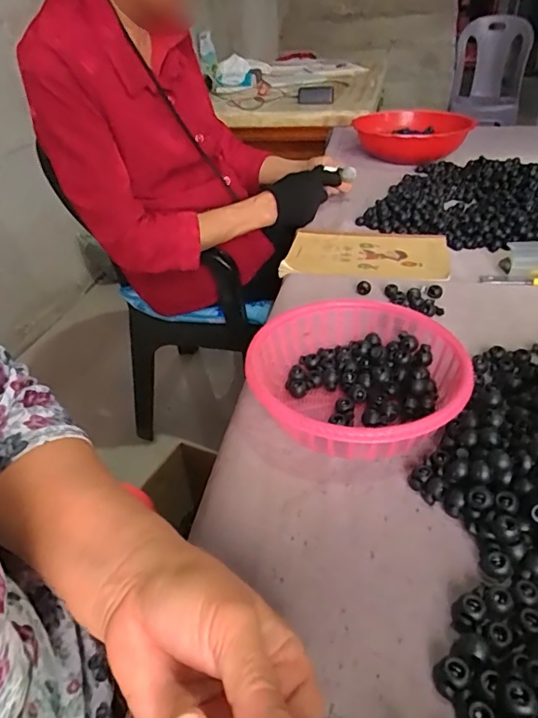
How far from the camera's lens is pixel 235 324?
3.034 ft

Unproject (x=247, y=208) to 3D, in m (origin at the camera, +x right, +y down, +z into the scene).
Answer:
(-0.034, -0.238, 0.778)

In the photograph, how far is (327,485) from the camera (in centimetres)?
34.9

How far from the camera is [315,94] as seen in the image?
1869 mm

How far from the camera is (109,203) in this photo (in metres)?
0.700

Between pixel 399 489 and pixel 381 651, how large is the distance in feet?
0.361

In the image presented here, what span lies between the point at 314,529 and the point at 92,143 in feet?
2.020

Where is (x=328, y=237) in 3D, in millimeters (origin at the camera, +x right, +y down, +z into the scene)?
(87, -177, 718)

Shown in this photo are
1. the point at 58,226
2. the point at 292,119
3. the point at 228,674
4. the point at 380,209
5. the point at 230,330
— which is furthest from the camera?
the point at 292,119

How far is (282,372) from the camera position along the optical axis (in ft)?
1.466

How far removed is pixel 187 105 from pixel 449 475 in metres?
0.757

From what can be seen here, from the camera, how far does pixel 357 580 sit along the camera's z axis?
11.60 inches

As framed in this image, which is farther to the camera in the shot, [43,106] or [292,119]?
[292,119]

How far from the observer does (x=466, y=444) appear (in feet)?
1.142

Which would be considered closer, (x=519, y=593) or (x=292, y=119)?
(x=519, y=593)

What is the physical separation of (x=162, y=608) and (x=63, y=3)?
805mm

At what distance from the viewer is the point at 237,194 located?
0.881 m

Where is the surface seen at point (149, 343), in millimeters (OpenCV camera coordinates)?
(-240, -31, 985)

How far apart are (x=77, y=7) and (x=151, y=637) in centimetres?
80.9

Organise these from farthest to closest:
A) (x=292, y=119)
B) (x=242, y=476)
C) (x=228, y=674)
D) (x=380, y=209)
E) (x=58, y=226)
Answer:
(x=292, y=119), (x=58, y=226), (x=380, y=209), (x=242, y=476), (x=228, y=674)

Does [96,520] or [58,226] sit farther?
[58,226]

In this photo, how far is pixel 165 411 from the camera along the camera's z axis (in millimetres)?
1500

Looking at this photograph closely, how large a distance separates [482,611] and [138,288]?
81.4 centimetres
